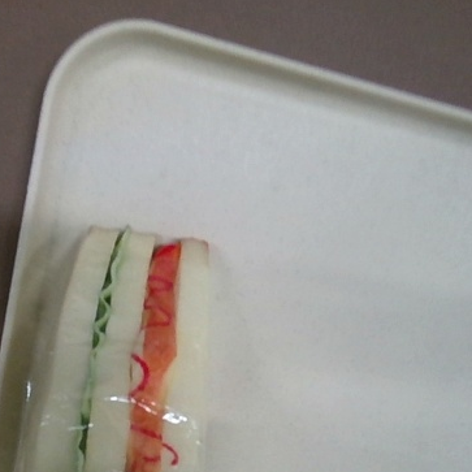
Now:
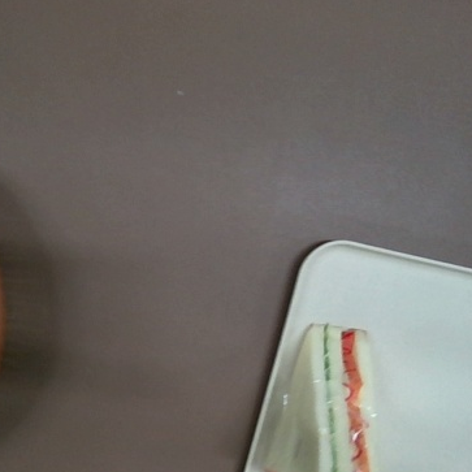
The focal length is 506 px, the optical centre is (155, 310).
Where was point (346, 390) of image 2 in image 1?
[135, 372]
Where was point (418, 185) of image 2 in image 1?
out of view
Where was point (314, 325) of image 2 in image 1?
[95, 229]
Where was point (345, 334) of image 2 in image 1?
[160, 250]
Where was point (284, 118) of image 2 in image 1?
out of view
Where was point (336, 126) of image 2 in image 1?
out of view
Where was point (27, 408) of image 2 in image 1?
out of view
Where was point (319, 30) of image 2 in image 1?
out of view
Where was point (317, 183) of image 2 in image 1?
out of view
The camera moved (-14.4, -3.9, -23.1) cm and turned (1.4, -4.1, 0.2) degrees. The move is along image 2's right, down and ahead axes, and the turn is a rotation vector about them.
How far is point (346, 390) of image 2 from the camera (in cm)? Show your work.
Same point in image 1: (135, 372)
Lens distortion: small
With the camera's turn undone = (135, 372) rotated by (-1.4, 4.1, -0.2) degrees = (171, 385)
Shift in x = 171 - 346 = -175 px
Pixels from centre = 171 - 155 = 16 px
Depth = (focal length * move right - pixels from centre * move ahead) / shift = (506 * (-14.4) - 16 * (-23.1)) / (-175) = (-7286.4 - (-369.6)) / (-175) = -6916.8 / (-175) = 39.5 cm
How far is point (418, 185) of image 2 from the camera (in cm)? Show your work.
Same point in image 1: out of view, so can't triangulate
Depth: about 40.6 cm
